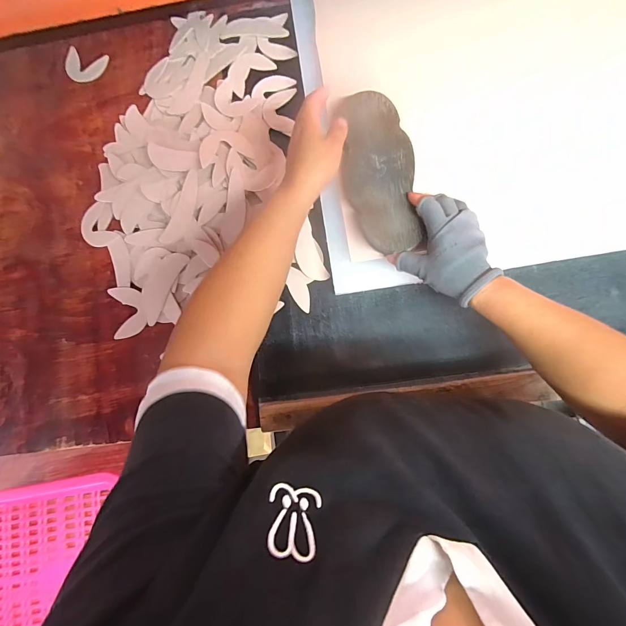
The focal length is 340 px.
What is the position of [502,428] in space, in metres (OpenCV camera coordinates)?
(0.126, 0.077, 0.225)

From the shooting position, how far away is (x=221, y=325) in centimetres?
29.1

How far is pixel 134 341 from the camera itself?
0.480 m

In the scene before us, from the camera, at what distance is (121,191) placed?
0.499 meters

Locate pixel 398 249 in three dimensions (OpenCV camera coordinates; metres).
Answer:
(0.102, -0.076, 0.404)

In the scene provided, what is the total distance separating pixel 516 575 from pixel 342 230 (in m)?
0.368

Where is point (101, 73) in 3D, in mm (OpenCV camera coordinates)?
(-342, -388, 549)

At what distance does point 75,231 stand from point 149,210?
0.424 ft

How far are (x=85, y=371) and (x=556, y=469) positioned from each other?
53.3 cm

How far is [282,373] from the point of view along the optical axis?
1.466 feet

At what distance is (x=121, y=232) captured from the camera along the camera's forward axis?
49.5cm

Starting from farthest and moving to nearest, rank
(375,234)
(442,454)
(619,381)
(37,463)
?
(37,463) > (375,234) > (619,381) > (442,454)

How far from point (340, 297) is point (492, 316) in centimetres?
18.4

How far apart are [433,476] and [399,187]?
32.9cm

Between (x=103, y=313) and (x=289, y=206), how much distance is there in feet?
1.070

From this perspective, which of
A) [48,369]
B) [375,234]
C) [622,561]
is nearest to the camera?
[622,561]

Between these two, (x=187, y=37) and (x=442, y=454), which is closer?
(x=442, y=454)

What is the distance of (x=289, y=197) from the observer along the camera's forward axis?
335 millimetres

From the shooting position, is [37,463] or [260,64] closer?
[260,64]

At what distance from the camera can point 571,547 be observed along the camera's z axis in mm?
157

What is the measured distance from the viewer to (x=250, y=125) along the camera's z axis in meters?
0.483

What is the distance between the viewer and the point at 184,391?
0.253 meters

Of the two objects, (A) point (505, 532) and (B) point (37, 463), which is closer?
(A) point (505, 532)
